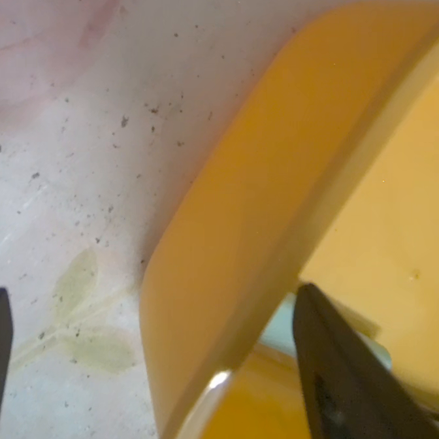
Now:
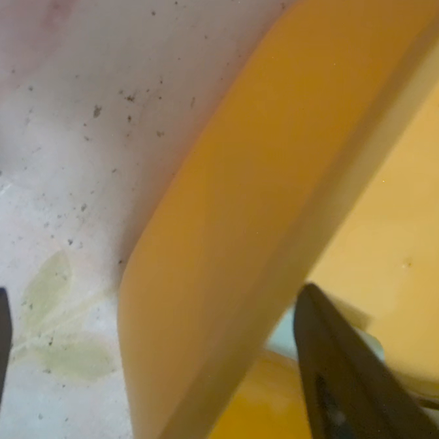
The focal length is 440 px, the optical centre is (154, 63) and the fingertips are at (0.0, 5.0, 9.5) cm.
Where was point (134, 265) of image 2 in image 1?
[154, 264]
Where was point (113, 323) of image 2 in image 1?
[134, 318]
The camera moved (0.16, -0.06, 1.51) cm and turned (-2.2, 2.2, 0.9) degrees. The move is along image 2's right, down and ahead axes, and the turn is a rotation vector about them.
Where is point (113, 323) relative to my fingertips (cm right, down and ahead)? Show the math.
Same point in image 1: (134, 318)
Lens distortion: small
Corrected for the turn = (134, 318) rotated by (2.2, -2.2, -0.9) degrees = (121, 297)
Disparity in y = 297 − 323 = -26 px
Pixels from centre = 297 − 63 = 234 px
Depth = (focal length × move down − pixels from centre × move ahead) / disparity = (440 × (-0.06) − 234 × 1.51) / (-26) = (-26.4 − 353.34) / (-26) = -379.74 / (-26) = 14.6 cm
Right of the camera ≈ -1.4 cm
Down from the camera ≈ 8.1 cm
From the fingertips = (right, down, depth) − fingertips = (-1.4, 8.1, 14.6) − (0.0, 5.0, 9.5) = (-1.4, 3.1, 5.1) cm
Between the fingers? no
